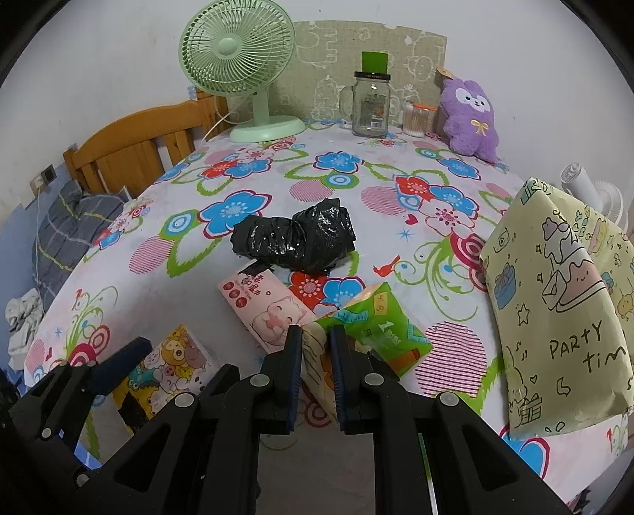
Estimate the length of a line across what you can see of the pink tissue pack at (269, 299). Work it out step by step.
Actual size ≈ 4.0 cm
Edges: (242, 323), (285, 286)
Apparent size = √((285 - 242)² + (323 - 286)²) = 57 px
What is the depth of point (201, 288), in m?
0.187
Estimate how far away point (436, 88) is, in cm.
41.8
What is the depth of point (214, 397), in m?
0.072
